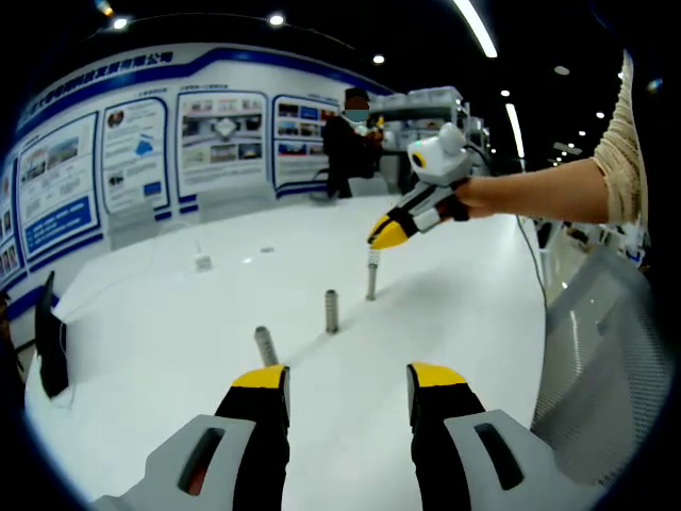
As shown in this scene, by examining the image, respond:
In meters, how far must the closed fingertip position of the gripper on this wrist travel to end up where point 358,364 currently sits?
0.122

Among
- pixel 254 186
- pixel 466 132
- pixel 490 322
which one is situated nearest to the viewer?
pixel 490 322

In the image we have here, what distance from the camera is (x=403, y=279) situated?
407 millimetres

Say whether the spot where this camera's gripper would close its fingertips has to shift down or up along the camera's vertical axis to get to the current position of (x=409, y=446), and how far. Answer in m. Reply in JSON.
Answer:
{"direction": "down", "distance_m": 0.092}

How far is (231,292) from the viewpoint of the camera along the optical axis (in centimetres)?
35.9

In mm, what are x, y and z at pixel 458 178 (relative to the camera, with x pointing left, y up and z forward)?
(-150, 109, 256)

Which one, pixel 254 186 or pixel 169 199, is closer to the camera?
pixel 254 186

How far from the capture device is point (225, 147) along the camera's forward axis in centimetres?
172.6

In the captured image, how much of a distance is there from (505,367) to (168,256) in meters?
0.789

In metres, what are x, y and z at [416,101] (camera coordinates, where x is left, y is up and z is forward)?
(-0.845, 1.859, 2.063)

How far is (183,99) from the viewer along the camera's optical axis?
48.51 inches

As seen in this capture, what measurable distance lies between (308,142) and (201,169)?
49.23 inches

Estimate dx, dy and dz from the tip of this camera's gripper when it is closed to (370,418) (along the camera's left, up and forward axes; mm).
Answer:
(-20, -79, 46)

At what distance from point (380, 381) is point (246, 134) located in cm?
234.0

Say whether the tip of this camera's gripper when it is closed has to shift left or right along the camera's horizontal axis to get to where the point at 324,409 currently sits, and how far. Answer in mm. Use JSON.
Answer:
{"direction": "left", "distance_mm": 22}

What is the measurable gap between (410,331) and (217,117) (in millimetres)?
2294

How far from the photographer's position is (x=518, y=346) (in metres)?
0.217

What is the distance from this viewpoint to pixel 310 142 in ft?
7.745

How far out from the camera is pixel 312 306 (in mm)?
330

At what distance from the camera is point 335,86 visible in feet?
7.541

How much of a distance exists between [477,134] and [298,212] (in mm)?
3146

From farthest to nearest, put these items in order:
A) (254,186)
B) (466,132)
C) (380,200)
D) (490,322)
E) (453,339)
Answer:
(466,132) > (380,200) > (254,186) > (490,322) > (453,339)

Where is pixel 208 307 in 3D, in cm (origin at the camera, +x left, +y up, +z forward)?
(22.0, -7.4, 31.2)

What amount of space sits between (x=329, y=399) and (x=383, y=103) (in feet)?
10.251

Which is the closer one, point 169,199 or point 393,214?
point 393,214

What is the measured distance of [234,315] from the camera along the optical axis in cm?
29.7

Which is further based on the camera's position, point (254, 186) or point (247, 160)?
point (247, 160)
